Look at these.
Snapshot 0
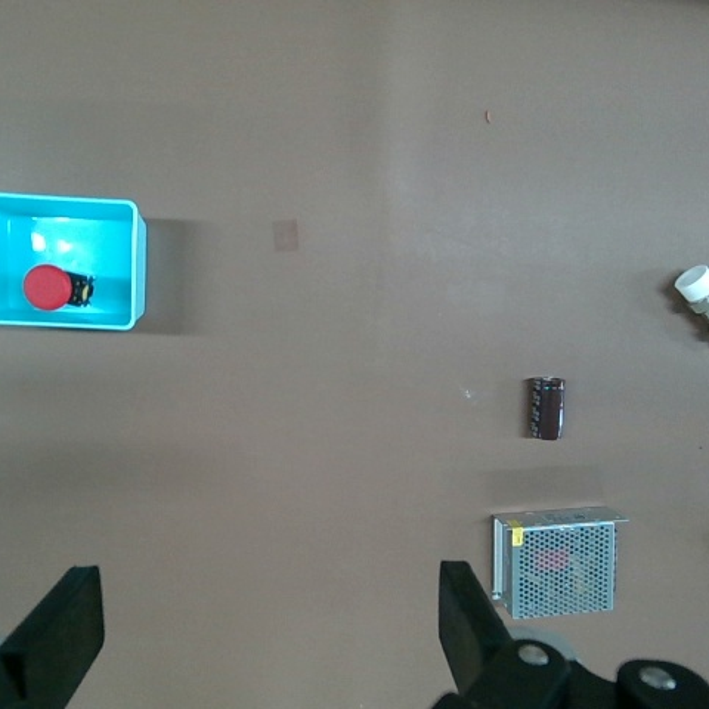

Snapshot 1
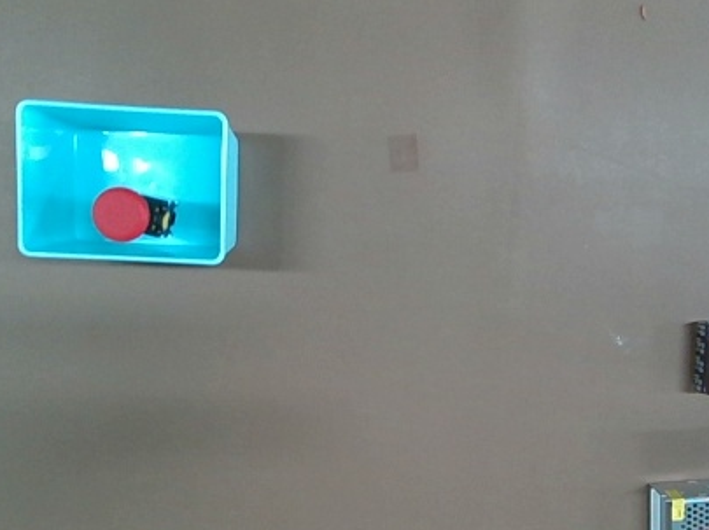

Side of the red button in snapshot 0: left.
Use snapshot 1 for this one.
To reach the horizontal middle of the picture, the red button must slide right.
